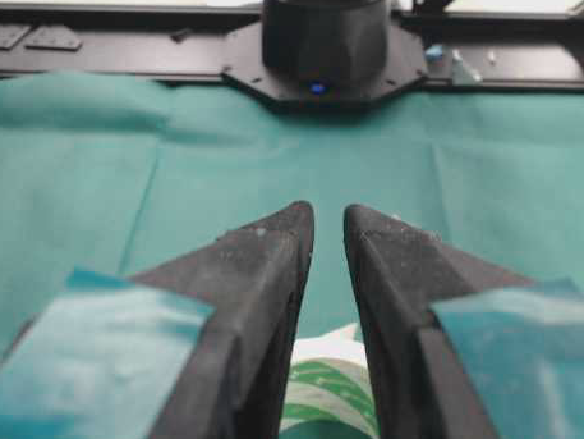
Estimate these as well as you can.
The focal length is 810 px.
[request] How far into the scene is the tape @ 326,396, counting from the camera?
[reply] ~46.0 centimeters
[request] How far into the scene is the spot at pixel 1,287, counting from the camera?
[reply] ~55.1 centimeters
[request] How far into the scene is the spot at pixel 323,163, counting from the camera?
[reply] ~67.6 centimeters
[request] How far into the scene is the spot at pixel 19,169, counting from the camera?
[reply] ~66.8 centimeters
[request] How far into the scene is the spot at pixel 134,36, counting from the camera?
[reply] ~89.8 centimeters
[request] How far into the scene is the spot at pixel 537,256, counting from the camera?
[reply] ~57.2 centimeters
